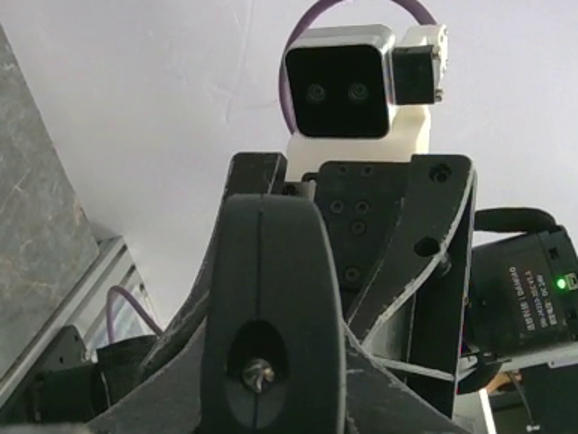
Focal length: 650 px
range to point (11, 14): 709 mm
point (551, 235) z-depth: 297 mm
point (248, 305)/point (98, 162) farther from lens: point (98, 162)
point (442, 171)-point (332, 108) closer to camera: point (442, 171)
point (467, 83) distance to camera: 751 mm
